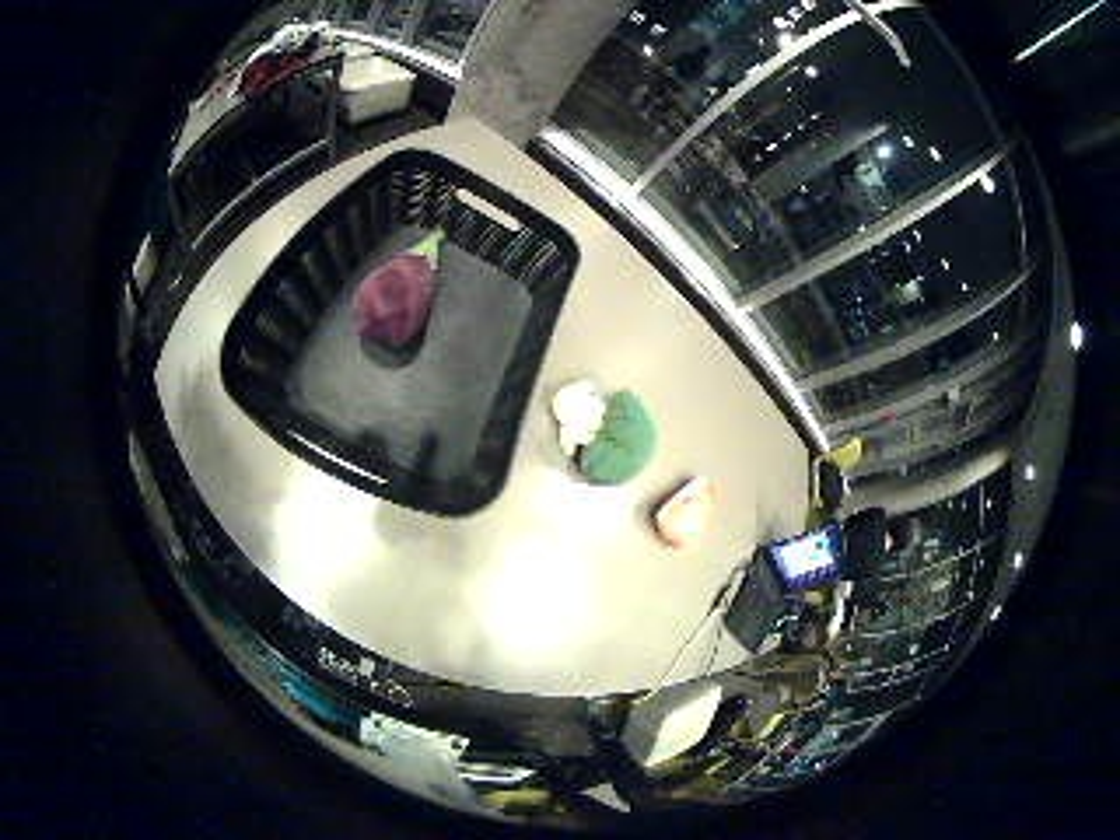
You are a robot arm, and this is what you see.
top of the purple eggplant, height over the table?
About 4 inches.
